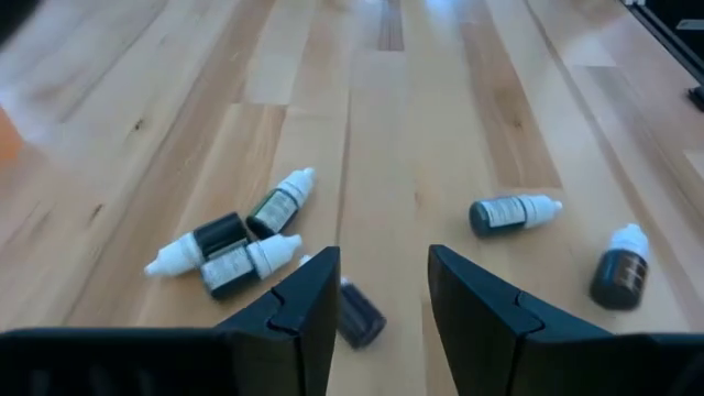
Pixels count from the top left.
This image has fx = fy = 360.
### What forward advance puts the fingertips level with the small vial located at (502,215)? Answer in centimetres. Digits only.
6.9

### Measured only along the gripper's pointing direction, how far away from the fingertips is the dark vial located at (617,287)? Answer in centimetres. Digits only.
3.8

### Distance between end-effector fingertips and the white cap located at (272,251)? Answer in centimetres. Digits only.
7.6

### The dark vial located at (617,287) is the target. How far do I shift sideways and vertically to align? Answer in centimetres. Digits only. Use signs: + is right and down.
(10.6, 3.4)

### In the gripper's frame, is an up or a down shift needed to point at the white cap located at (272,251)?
down

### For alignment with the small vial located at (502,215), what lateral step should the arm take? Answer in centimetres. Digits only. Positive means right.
6.4

